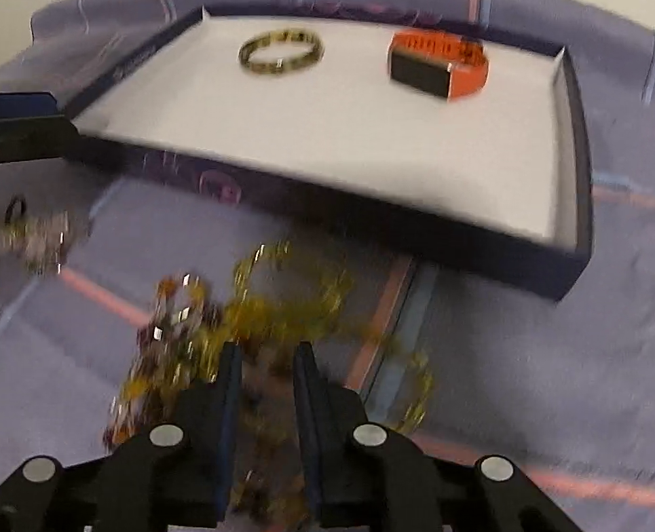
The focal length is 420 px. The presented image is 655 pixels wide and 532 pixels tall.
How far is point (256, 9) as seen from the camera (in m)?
0.293

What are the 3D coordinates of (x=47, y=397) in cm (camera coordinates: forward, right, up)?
(13.7, -11.3, -5.7)

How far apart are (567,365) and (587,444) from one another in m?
0.031

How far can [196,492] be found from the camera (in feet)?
0.203

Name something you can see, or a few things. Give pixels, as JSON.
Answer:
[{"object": "tangled gold chains", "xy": [294, 314]}]

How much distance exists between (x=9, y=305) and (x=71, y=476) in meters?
0.157

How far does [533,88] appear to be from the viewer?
0.239 m

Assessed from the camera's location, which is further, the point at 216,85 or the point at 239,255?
the point at 216,85

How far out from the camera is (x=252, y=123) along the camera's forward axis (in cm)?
23.1

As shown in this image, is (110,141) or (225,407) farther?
(110,141)

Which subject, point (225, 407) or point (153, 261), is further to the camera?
point (153, 261)

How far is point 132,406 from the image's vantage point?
0.392 ft

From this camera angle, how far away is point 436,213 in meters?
0.142

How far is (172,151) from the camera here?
0.177m

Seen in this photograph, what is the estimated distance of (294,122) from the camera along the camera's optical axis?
0.227 m

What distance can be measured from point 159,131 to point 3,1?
2.227 feet

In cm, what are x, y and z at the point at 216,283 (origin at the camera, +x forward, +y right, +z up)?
(16.8, -4.6, -0.8)

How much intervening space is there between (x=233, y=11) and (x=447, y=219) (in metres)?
0.280
